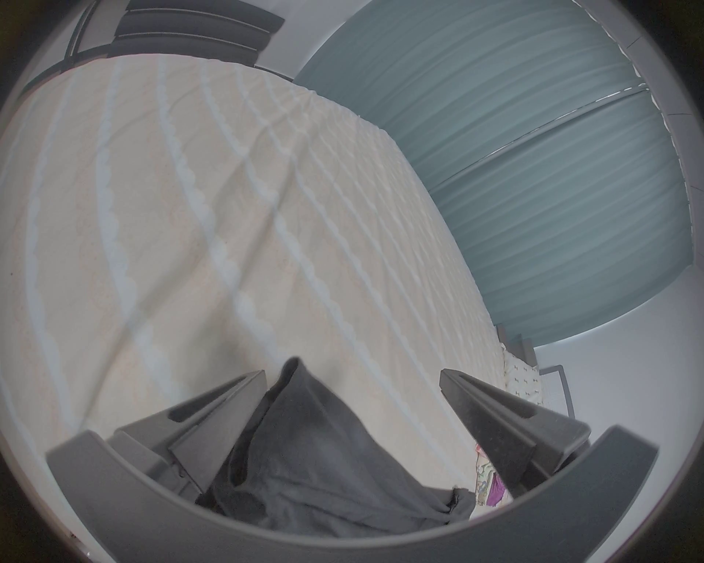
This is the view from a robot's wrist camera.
[request] Estimate the camera's range to pixel (x=407, y=450). In centimeters, please. Tell me briefly.
[reply] Looking through the camera, pixel (x=407, y=450) is about 20.1 cm away.
[request] Pixel (x=514, y=251) — depth? In centimeters, please. Answer in a sentence.
[reply] Relative to the camera, pixel (x=514, y=251) sits at a depth of 115.0 cm.
[request] Can you tell how far pixel (x=426, y=401) is from the camera? In centimeters, please. Answer in a sentence.
[reply] The distance between the camera and pixel (x=426, y=401) comes out to 26.7 cm.
[request] How far away from the viewer does pixel (x=485, y=178) sit? In centimeters, please. Tell me briefly.
[reply] Looking through the camera, pixel (x=485, y=178) is about 104.8 cm away.
[request] Estimate how far from the lens pixel (x=224, y=294) is. In centimeters, please. Tell me briefly.
[reply] The camera is separated from pixel (x=224, y=294) by 13.1 cm.
[request] Please tell me the depth of pixel (x=497, y=142) as seen from the camera. In centimeters, please. Tell me briefly.
[reply] By my estimate, pixel (x=497, y=142) is 89.5 cm from the camera.
[request] Any idea how far pixel (x=407, y=450) is from pixel (x=463, y=438)? In centimeters, please. Answer in a sentence.
[reply] The real-world distance between pixel (x=407, y=450) and pixel (x=463, y=438) is approximately 24.9 cm.
